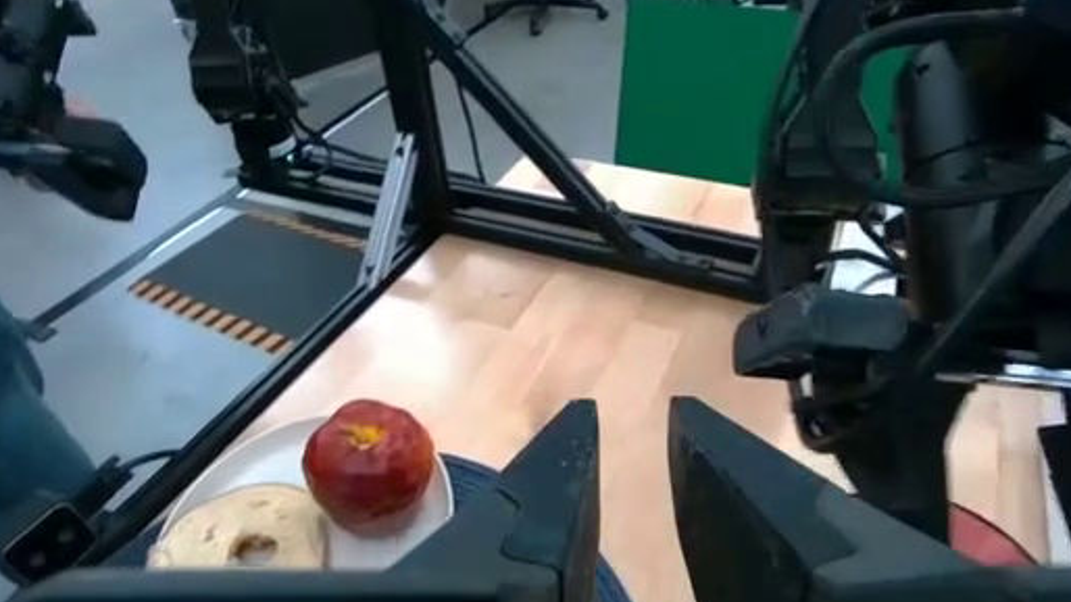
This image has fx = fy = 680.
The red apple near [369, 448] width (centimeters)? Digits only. 7.2
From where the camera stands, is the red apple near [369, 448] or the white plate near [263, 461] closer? red apple
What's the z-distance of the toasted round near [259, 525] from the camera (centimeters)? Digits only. 42.5
